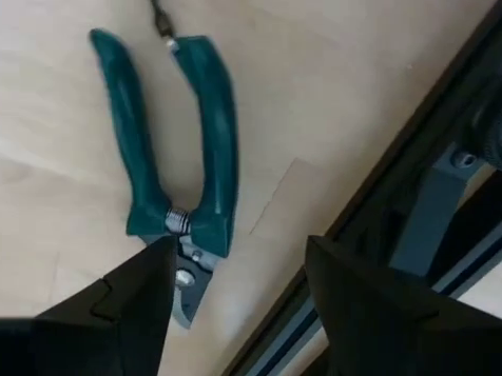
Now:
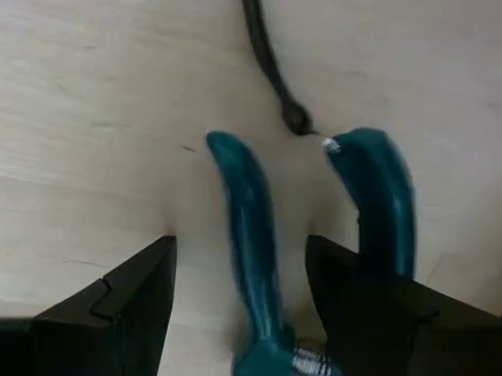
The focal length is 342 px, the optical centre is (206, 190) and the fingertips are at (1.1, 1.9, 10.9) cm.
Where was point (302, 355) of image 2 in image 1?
[171, 217]
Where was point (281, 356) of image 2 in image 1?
[156, 219]
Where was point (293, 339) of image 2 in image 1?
[169, 208]
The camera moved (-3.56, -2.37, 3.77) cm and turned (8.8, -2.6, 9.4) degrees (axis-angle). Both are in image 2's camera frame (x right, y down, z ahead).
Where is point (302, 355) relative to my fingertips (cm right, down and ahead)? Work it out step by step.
In image 1: (171, 217)
Lens distortion: small
Without the rotation = (171, 217) rotated by (-8.8, 2.6, -9.4) degrees = (195, 275)
Shift in x = 195 - 302 = -107 px
Pixels from centre = 195 - 206 = -11 px
Depth = (focal length * move right - pixels from centre * move ahead) / shift = (342 * (-3.56) - (-11) * 3.77) / (-107) = (-1217.52 - (-41.47)) / (-107) = -1176.05 / (-107) = 11.0 cm
Right of the camera = (x - centre x) * depth / focal length = (302 - 206) * 11.0 / 342 = 3.1 cm
Down from the camera = (y - centre y) * depth / focal length = (355 - 190) * 11.0 / 342 = 5.3 cm
From the fingertips = (right, down, depth) - fingertips = (3.1, 5.3, 11.0) - (1.1, 1.9, 10.9) = (2.0, 3.4, 0.1) cm
Would closing now pinch that exact spot? no
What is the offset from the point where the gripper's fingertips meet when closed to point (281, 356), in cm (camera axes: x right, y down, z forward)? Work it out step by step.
In image 1: (156, 219)
Lens distortion: small
Without the rotation = (156, 219) rotated by (-8.8, 2.6, -9.4) degrees = (180, 279)
Shift in x = 180 - 281 = -101 px
Pixels from centre = 180 - 206 = -26 px
Depth = (focal length * move right - pixels from centre * move ahead) / shift = (342 * (-3.56) - (-26) * 3.77) / (-101) = (-1217.52 - (-98.02)) / (-101) = -1119.5 / (-101) = 11.1 cm
Right of the camera = (x - centre x) * depth / focal length = (281 - 206) * 11.1 / 342 = 2.4 cm
Down from the camera = (y - centre y) * depth / focal length = (356 - 190) * 11.1 / 342 = 5.4 cm
From the fingertips = (right, down, depth) - fingertips = (2.4, 5.4, 11.1) - (1.1, 1.9, 10.9) = (1.3, 3.5, 0.2) cm
Would closing now pinch that exact spot? no
